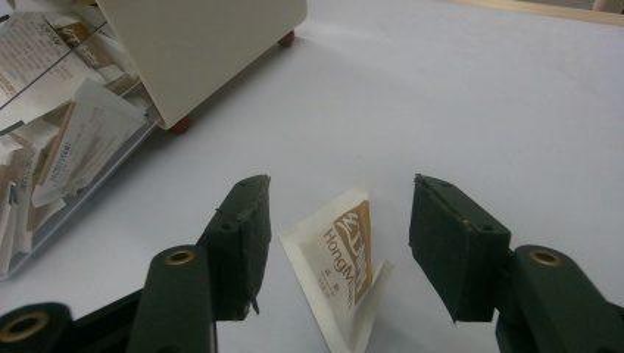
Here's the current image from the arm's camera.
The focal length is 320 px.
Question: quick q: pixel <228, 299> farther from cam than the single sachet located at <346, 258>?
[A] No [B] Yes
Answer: [A]

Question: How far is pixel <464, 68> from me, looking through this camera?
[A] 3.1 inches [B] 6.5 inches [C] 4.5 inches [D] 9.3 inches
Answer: [D]

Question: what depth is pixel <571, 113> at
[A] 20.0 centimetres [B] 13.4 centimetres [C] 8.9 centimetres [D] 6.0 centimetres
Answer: [A]

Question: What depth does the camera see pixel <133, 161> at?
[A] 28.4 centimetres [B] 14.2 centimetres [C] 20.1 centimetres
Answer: [C]

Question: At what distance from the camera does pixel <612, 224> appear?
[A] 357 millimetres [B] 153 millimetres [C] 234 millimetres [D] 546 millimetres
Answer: [B]

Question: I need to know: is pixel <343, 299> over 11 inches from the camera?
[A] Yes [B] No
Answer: [B]

